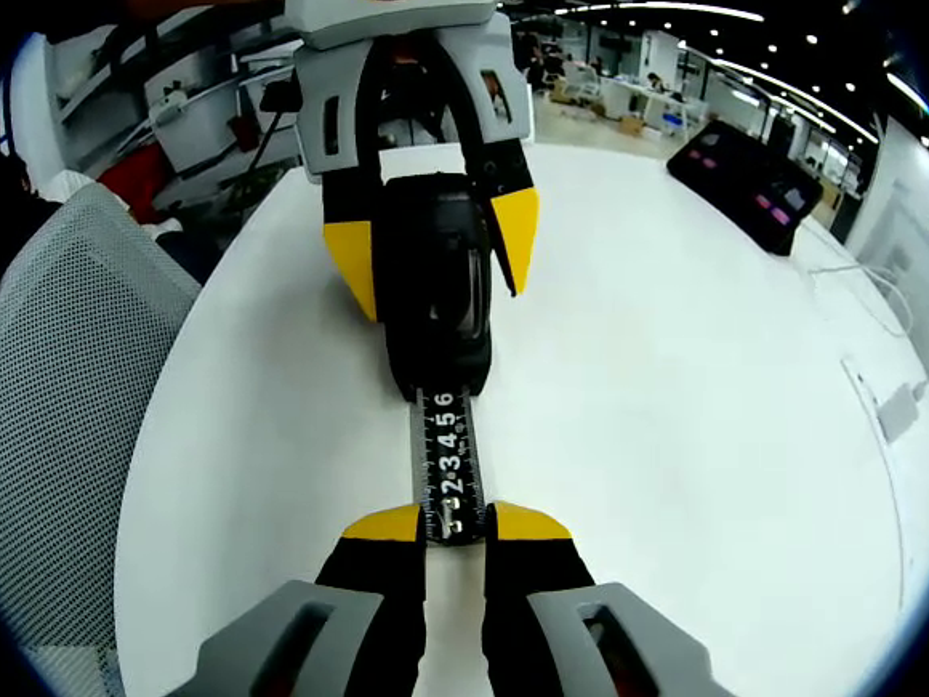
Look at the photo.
**Question:** Let me know whether the tape measure exceeds 1cm in width. (yes/no)
**Answer:** yes

**Question:** Depth to the tape measure, please. I need it in cm.
**Answer:** 12.5cm

